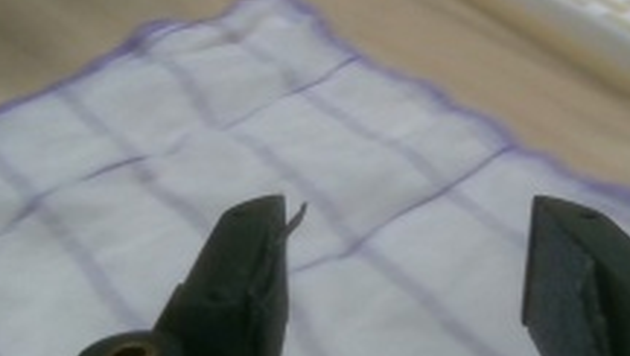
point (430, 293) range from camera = 0.221 metres
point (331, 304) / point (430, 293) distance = 0.035 metres
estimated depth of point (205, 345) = 0.071 metres
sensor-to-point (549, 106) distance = 0.280 metres
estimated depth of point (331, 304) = 0.221 metres
